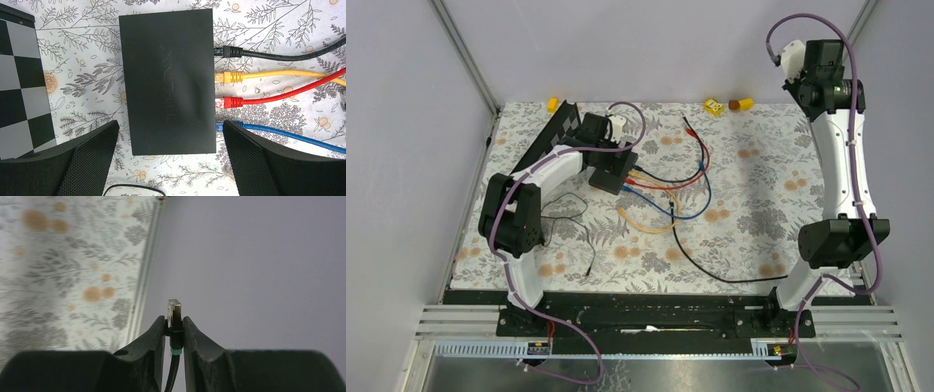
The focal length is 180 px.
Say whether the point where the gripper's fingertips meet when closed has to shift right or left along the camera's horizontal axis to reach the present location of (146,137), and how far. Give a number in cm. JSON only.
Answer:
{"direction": "left", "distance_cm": 3.0}

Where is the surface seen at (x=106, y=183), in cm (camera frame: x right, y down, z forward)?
(-9.5, 11.8, 24.5)

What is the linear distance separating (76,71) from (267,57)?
0.23m

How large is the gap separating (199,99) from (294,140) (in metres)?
0.14

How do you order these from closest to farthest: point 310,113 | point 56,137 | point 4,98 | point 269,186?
point 269,186, point 4,98, point 310,113, point 56,137

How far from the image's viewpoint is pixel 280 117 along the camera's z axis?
0.715ft

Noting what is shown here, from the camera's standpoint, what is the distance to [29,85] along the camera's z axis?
0.668 feet

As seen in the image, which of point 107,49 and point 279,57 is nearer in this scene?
point 279,57

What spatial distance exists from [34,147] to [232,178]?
25.1 centimetres

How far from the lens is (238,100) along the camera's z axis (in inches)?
7.96

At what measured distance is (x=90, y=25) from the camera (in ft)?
0.70

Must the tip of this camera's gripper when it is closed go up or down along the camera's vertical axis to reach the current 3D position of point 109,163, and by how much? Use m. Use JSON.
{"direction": "down", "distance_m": 0.028}

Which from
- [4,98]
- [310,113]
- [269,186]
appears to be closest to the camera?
[269,186]

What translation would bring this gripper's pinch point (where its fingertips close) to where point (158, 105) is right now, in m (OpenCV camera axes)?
(-0.015, -0.012, 0.047)

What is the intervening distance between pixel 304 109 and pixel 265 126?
6.0 centimetres

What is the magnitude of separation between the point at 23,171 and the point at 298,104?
0.844 ft

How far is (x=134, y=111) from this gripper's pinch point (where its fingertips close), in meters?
0.07

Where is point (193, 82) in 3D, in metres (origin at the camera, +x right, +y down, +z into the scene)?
(0.021, -0.019, 0.191)

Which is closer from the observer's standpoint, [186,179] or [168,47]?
[168,47]

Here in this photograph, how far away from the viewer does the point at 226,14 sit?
0.20 meters

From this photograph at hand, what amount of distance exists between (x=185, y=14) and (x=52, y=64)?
17.9cm

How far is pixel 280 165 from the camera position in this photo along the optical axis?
7.0 centimetres

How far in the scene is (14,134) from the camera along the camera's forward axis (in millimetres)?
182

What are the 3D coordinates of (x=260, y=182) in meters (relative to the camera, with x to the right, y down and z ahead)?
(0.043, 0.040, 0.085)

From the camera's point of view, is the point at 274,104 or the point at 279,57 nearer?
the point at 279,57

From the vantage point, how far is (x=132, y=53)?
7.42 inches

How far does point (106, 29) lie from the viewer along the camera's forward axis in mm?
213
